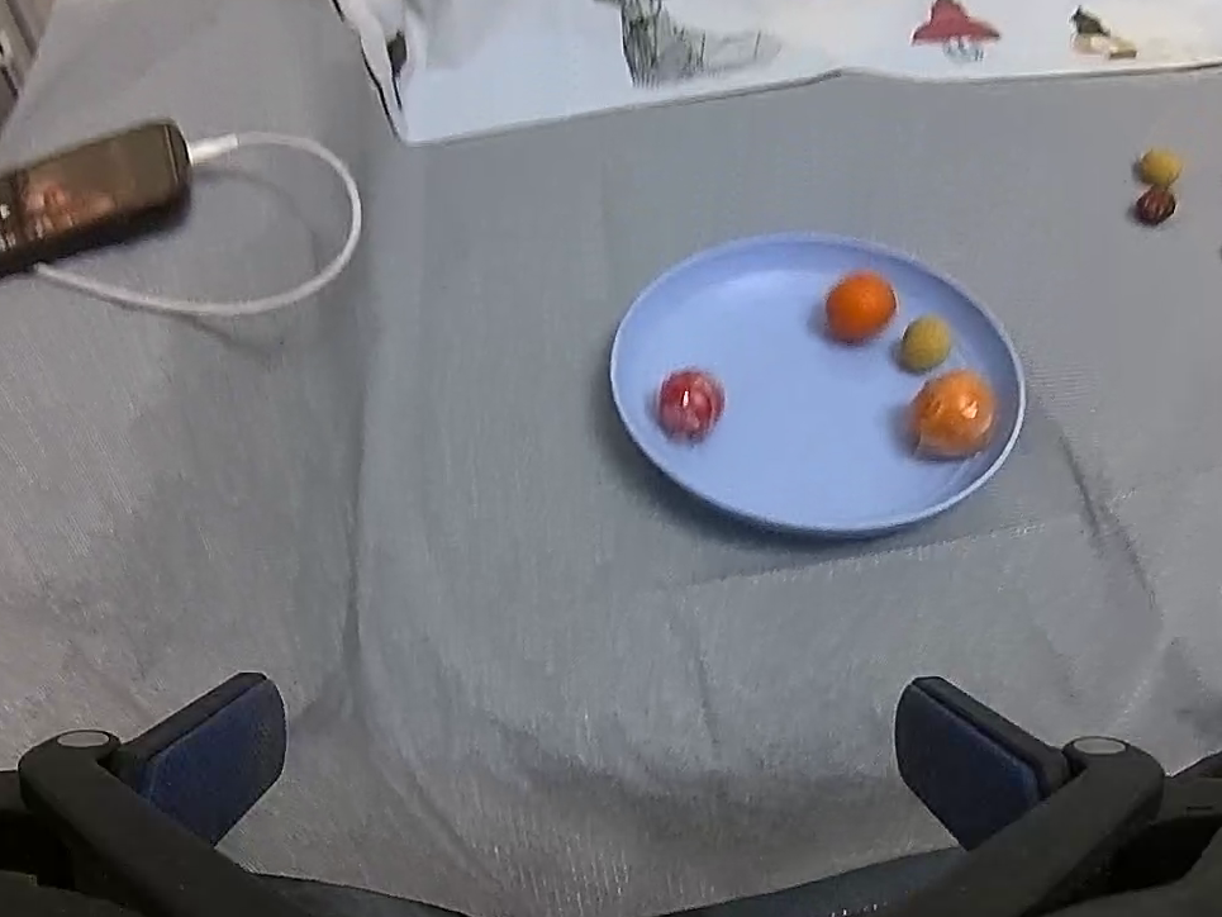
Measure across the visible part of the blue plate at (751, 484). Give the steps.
Real size: about 20.1 cm
Opposite edges: (610, 347), (1021, 423)
Size in pixels = sqrt((1021 - 610)^2 + (423 - 347)^2) = 418 px
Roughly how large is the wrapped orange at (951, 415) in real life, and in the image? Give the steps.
Real size: about 4.0 cm
Opposite edges: (951, 370), (951, 459)
Size in pixels = 459 - 370 = 89 px
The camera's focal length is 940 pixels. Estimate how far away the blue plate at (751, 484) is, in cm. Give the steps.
Distance from the camera = focal length * real size / size in pixels = 940 * 20.1 / 418 = 45.2 cm
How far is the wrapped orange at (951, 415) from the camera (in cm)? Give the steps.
Distance from the camera = focal length * real size / size in pixels = 940 * 4.0 / 89 = 42.2 cm
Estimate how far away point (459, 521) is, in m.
0.43
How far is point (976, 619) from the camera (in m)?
0.37
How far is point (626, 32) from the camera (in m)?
0.69
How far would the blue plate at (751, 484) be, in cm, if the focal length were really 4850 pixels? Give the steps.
Distance from the camera = focal length * real size / size in pixels = 4850 * 20.1 / 418 = 233.2 cm
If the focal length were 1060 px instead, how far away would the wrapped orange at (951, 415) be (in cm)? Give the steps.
Distance from the camera = focal length * real size / size in pixels = 1060 * 4.0 / 89 = 47.6 cm
